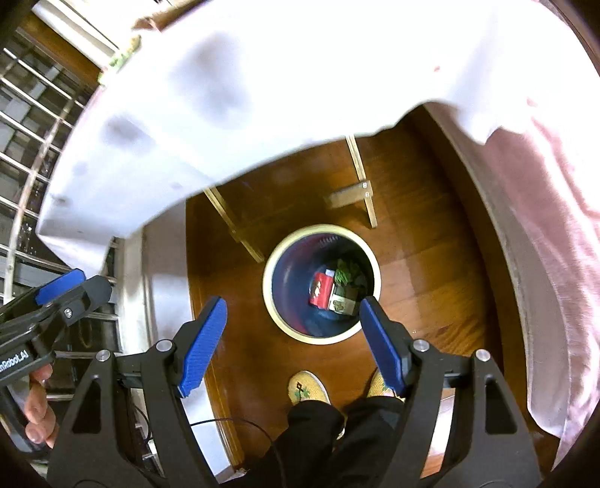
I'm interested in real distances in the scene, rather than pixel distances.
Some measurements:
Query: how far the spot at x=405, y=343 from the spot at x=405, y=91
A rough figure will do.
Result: 18 cm.
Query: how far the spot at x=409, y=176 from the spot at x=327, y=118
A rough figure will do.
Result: 63 cm.
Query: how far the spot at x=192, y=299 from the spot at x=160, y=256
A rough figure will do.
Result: 21 cm.
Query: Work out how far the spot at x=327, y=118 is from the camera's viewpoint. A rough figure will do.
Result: 17 cm.
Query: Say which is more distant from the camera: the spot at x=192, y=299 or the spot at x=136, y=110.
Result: The spot at x=192, y=299.
